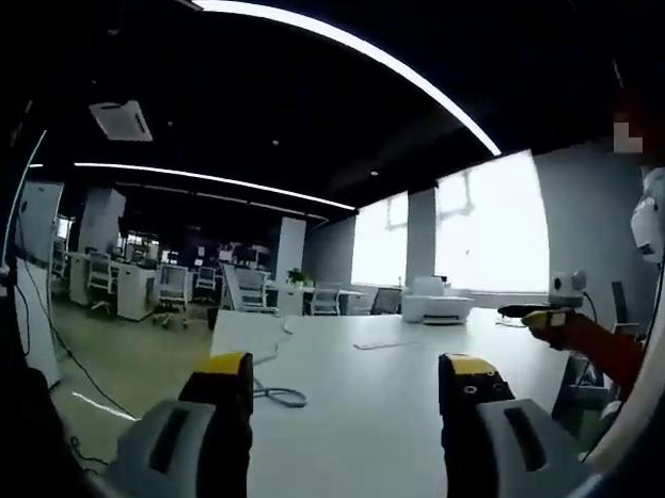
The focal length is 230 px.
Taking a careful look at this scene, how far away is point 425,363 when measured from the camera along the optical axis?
1.719 feet

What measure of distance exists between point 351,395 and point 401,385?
0.12 meters

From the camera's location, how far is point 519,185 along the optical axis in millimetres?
1999

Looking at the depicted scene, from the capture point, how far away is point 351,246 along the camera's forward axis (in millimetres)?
5249

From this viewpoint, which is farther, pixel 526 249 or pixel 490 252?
pixel 490 252

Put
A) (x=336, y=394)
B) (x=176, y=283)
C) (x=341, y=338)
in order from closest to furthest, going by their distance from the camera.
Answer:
(x=336, y=394), (x=341, y=338), (x=176, y=283)

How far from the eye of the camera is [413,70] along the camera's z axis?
4.125 feet

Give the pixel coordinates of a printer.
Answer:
[437, 306]

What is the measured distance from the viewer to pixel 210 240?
489.7 centimetres

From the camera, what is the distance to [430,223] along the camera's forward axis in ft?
10.70

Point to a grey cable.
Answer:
(274,395)

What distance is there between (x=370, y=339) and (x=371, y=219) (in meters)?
4.11

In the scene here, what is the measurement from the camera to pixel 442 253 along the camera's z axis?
3043mm

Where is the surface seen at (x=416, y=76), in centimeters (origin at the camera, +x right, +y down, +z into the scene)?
(65.4, -139.3, 130.2)

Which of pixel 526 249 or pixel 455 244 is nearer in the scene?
pixel 526 249

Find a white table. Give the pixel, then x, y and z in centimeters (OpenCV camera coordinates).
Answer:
[373,410], at (6.4, 26.6, 29.5)

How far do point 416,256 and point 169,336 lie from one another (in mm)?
3794

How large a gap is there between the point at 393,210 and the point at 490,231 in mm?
2059

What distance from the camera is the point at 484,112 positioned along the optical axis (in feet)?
5.64

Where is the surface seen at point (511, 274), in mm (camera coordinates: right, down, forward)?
(2150, 303, 2046)
